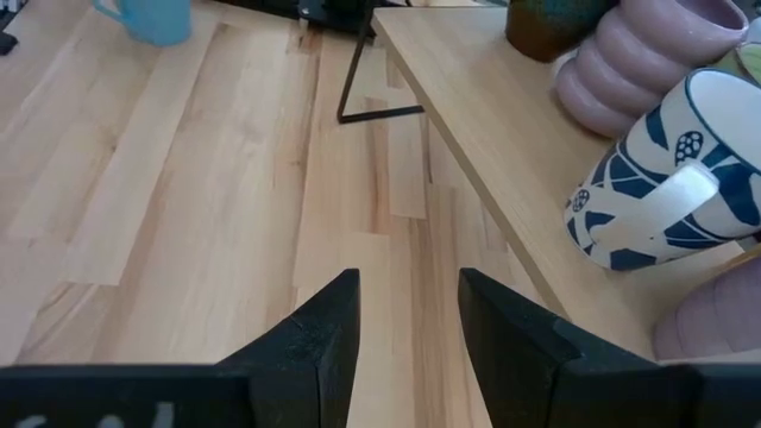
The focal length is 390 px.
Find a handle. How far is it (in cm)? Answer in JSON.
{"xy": [687, 189], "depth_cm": 17.1}
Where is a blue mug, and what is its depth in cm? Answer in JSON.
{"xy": [155, 19], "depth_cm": 43.2}
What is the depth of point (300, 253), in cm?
36.8
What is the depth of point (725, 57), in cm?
24.5
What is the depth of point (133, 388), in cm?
3.4
